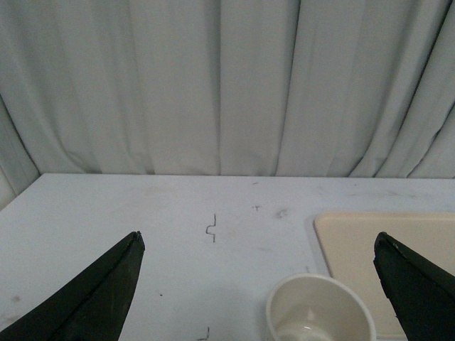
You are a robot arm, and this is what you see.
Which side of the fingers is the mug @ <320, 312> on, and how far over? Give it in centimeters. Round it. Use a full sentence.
Lining my fingers up with the mug @ <320, 312> takes a sideways move of 10 cm right.

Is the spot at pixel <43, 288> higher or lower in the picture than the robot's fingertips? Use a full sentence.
In the picture, the spot at pixel <43, 288> appears lower than the robot's fingertips.

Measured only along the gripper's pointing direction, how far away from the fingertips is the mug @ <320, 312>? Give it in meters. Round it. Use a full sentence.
The approach-axis offset between the TCP and the mug @ <320, 312> is 0.12 m.

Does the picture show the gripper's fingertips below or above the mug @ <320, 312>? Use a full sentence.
In the picture, the gripper's fingertips are above the mug @ <320, 312>.

